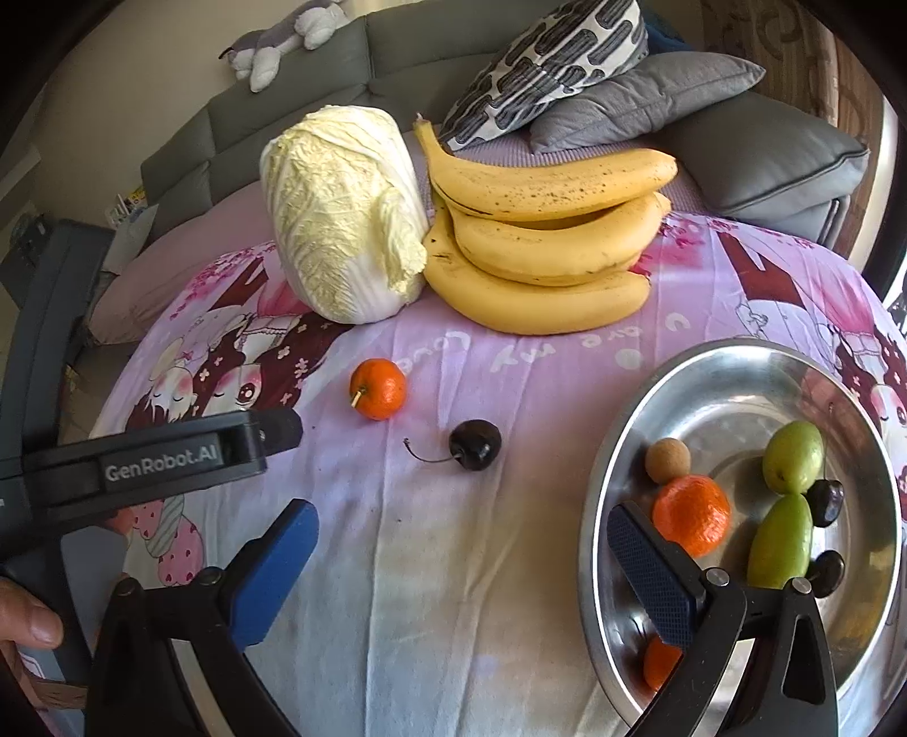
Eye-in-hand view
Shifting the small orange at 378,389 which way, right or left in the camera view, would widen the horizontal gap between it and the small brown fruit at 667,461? left
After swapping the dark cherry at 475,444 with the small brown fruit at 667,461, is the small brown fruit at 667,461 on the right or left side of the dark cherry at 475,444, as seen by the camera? left
